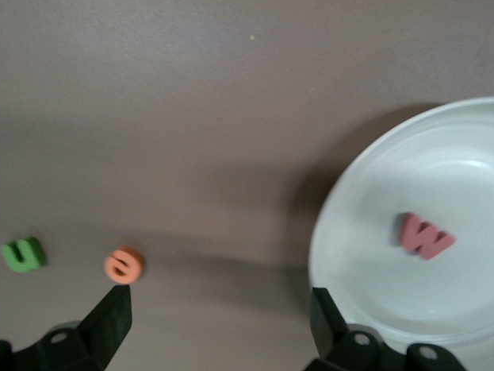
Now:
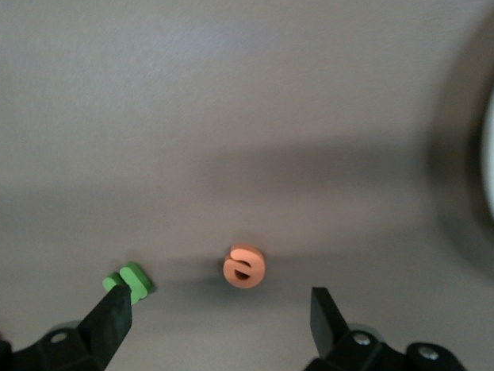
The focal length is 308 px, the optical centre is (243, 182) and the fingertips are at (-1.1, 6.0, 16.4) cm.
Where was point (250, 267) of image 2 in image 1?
[127, 266]
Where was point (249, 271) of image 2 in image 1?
[126, 270]
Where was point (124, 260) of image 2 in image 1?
[26, 234]
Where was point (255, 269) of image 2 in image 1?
[132, 269]
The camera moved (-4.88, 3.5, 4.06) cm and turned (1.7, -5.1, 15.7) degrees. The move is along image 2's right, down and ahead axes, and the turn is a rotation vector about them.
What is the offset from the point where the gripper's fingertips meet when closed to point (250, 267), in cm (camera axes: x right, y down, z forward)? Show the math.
In image 1: (127, 266)
Lens distortion: small
With the camera's turn undone = (127, 266) rotated by (-1.7, 5.1, -15.7) degrees = (184, 298)
Disparity in x = 184 − 250 = -66 px
Pixels from centre = 184 − 243 = -59 px
Depth = (focal length × move right − pixels from centre × move ahead) ÷ disparity = (308 × (-4.88) − (-59) × 4.06) ÷ (-66) = (-1503.04 − (-239.54)) ÷ (-66) = -1263.5 ÷ (-66) = 19.1 cm
Right of the camera = (x − centre x) × depth ÷ focal length = (250 − 243) × 19.1 ÷ 308 = 0.4 cm
Down from the camera = (y − centre y) × depth ÷ focal length = (267 − 182) × 19.1 ÷ 308 = 5.3 cm
Offset = (right, down, depth) − fingertips = (0.4, 5.3, 19.1) − (-1.1, 6.0, 16.4) = (1.5, -0.7, 2.7) cm
Between the fingers? no
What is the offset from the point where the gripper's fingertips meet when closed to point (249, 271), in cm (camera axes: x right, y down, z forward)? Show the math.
In image 1: (126, 270)
Lens distortion: small
With the camera's turn undone = (126, 270) rotated by (-1.7, 5.1, -15.7) degrees = (184, 302)
Disparity in x = 184 − 249 = -65 px
Pixels from centre = 184 − 243 = -59 px
Depth = (focal length × move right − pixels from centre × move ahead) ÷ disparity = (308 × (-4.88) − (-59) × 4.06) ÷ (-65) = (-1503.04 − (-239.54)) ÷ (-65) = -1263.5 ÷ (-65) = 19.4 cm
Right of the camera = (x − centre x) × depth ÷ focal length = (249 − 243) × 19.4 ÷ 308 = 0.4 cm
Down from the camera = (y − centre y) × depth ÷ focal length = (271 − 182) × 19.4 ÷ 308 = 5.6 cm
Offset = (right, down, depth) − fingertips = (0.4, 5.6, 19.4) − (-1.1, 6.0, 16.4) = (1.5, -0.4, 3.0) cm
Between the fingers? no
